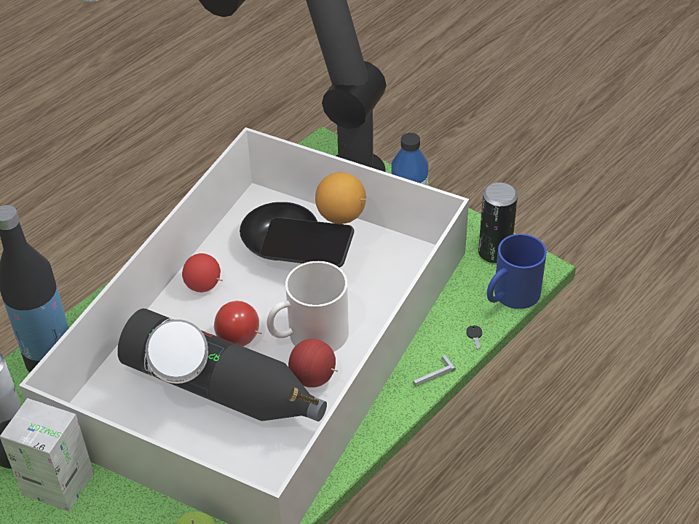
The distance between the lens and the can @ (176, 351) is 5.4 ft.
Relative to the camera, the bolt @ (301, 397) sits at a depth of 5.3 ft.
Along the camera's viewing axis, the mug @ (515, 279) is 5.9 ft out.
Of the spot at pixel (502, 47) and the key @ (475, 334), the camera is closer to the key @ (475, 334).
The depth at the spot at pixel (365, 500) is 7.7 ft.
The camera sees the spot at pixel (302, 200) at a depth of 6.6 ft.
